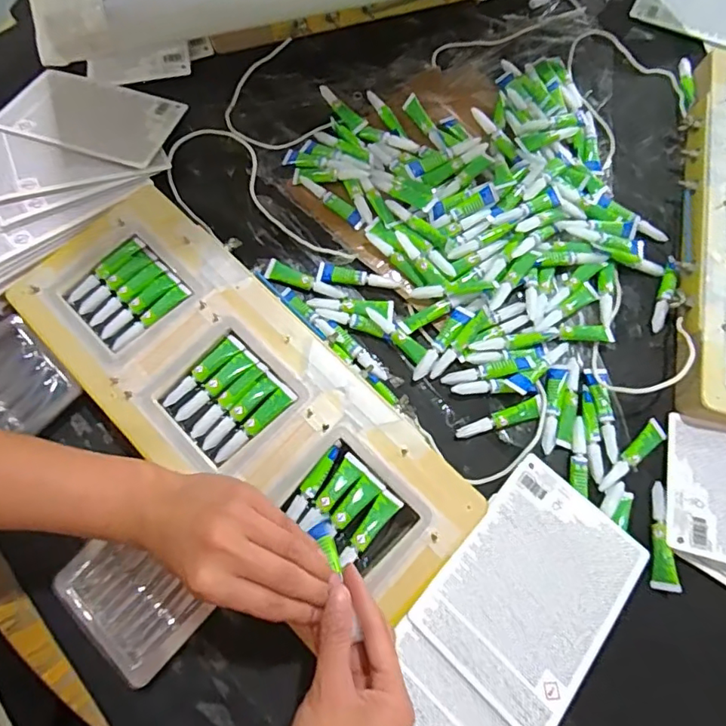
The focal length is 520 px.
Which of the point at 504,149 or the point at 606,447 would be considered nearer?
the point at 606,447

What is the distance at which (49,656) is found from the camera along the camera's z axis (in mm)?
417

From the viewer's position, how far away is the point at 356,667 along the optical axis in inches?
14.20

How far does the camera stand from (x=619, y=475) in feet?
1.531

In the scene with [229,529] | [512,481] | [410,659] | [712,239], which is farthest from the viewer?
[712,239]

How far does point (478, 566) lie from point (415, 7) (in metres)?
0.618

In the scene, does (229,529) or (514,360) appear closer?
(229,529)

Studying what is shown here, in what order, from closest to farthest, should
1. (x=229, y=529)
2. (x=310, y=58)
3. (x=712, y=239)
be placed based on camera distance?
(x=229, y=529) → (x=712, y=239) → (x=310, y=58)

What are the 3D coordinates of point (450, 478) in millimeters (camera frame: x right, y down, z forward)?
(69, 90, 428)

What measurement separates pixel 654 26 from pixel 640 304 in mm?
378

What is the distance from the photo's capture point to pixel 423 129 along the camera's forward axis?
544 mm

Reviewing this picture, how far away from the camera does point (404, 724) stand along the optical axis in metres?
0.322

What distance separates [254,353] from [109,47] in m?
0.297

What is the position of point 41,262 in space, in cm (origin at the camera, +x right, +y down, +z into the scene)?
(-29.3, -9.2, 44.9)

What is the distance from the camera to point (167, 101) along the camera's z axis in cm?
54.3

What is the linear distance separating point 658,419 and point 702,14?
1.737 ft

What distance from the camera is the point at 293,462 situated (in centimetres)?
42.3

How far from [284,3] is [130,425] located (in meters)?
0.394

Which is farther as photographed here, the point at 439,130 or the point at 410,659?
the point at 439,130

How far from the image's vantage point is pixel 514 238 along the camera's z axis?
1.637ft

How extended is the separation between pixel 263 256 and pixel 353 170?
13.0 centimetres

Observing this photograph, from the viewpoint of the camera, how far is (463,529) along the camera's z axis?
42.1 cm

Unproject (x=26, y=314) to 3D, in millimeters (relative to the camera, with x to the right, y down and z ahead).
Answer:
(-299, -44, 440)
